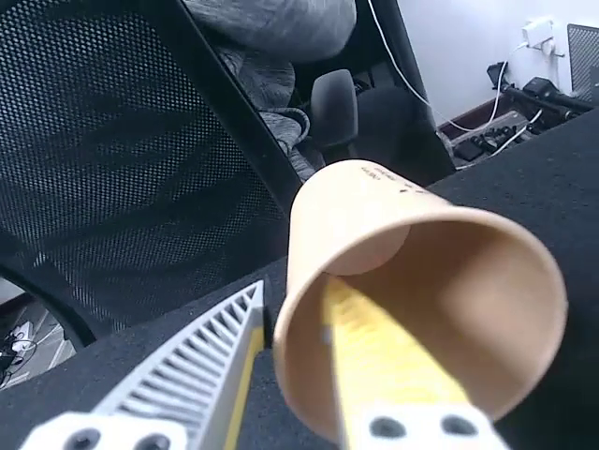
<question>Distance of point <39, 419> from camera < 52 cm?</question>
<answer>Yes.</answer>
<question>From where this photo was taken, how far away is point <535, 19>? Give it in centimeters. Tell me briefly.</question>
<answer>The distance from the camera to point <535, 19> is 115.9 cm.</answer>
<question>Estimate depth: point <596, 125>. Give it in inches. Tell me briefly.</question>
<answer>Measured from the camera, point <596, 125> is 7.8 in away.</answer>
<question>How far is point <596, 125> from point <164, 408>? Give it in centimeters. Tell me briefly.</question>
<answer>The straight-line distance between point <596, 125> and point <164, 408> is 21.9 cm.</answer>
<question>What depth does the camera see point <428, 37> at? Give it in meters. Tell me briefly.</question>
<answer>The range from the camera to point <428, 37> is 1.263 m.</answer>
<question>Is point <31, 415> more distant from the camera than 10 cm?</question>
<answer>Yes.</answer>
